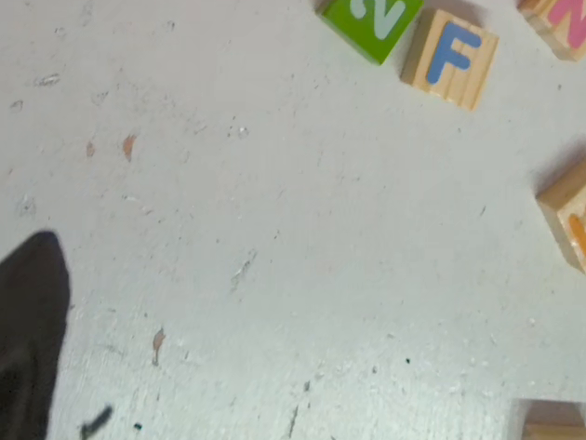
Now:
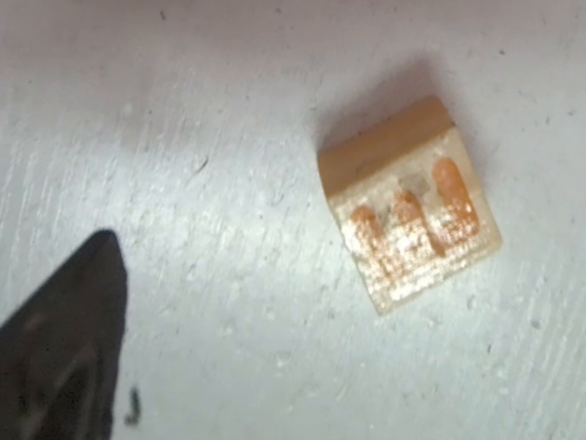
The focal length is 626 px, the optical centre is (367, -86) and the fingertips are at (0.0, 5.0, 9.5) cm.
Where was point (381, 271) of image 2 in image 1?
[582, 247]
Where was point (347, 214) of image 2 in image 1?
[565, 218]
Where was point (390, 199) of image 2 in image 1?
[584, 208]
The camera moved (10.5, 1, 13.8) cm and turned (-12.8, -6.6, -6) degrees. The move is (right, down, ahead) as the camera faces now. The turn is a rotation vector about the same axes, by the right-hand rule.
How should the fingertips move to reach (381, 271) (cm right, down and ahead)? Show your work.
In image 1: (582, 247)
Lens distortion: small
Corrected for the turn = (582, 247) rotated by (12.8, 6.6, 6) degrees = (614, 117)
Shift in x = 614 − 381 = 233 px
Pixels from centre = 614 − 367 = 247 px
Depth = (focal length × move right − pixels from centre × move ahead) ÷ shift = (626 × 10.5 − 247 × 13.8) ÷ 233 = (6573 − 3408.6) ÷ 233 = 3164.4 ÷ 233 = 13.6 cm
Right of the camera ≈ 0.3 cm
Down from the camera ≈ 7.3 cm
Offset = (right, down, depth) − fingertips = (0.3, 7.3, 13.6) − (0.0, 5.0, 9.5) = (0.3, 2.3, 4.1) cm
Between the fingers? no
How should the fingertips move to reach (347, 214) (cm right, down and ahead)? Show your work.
In image 1: (565, 218)
Lens distortion: small
Corrected for the turn = (565, 218) rotated by (12.8, 6.6, 6) degrees = (603, 89)
Shift in x = 603 − 347 = 256 px
Pixels from centre = 603 − 367 = 236 px
Depth = (focal length × move right − pixels from centre × move ahead) ÷ shift = (626 × 10.5 − 236 × 13.8) ÷ 256 = (6573 − 3256.8) ÷ 256 = 3316.2 ÷ 256 = 13.0 cm
Right of the camera ≈ -0.4 cm
Down from the camera ≈ 5.8 cm
Offset = (right, down, depth) − fingertips = (-0.4, 5.8, 13.0) − (0.0, 5.0, 9.5) = (-0.4, 0.8, 3.5) cm
Between the fingers? no
